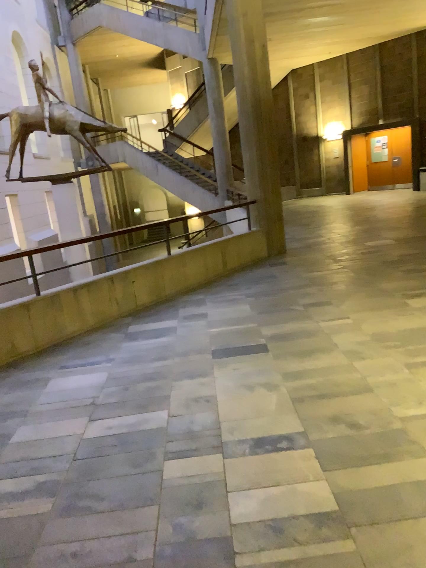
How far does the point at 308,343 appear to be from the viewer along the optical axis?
12.1 feet

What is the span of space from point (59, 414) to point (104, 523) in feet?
3.78

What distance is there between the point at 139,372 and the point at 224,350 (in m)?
0.69

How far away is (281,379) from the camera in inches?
124

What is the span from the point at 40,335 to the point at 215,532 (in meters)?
3.01

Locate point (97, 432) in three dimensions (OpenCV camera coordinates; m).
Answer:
(-0.67, 0.90, 2.76)

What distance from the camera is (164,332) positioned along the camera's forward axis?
14.5 ft

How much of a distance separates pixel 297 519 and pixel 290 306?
294 centimetres

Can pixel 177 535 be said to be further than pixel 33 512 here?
No

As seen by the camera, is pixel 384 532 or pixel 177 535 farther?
pixel 177 535

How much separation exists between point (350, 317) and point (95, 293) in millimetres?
2535

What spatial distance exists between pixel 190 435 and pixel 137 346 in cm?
164

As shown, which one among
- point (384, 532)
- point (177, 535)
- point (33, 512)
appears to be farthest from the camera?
point (33, 512)

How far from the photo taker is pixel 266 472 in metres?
2.21

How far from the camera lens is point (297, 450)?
235 cm

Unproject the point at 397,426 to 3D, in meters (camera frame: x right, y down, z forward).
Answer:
(0.96, 0.76, 2.44)

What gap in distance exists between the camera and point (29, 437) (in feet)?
9.20

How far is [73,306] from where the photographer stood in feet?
15.3

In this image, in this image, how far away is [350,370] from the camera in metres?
3.14

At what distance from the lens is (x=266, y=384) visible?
310 centimetres

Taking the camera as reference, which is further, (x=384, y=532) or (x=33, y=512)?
(x=33, y=512)

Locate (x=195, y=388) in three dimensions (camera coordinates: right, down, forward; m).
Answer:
(-0.11, 0.74, 3.17)

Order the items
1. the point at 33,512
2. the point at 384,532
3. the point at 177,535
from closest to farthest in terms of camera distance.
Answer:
the point at 384,532 < the point at 177,535 < the point at 33,512
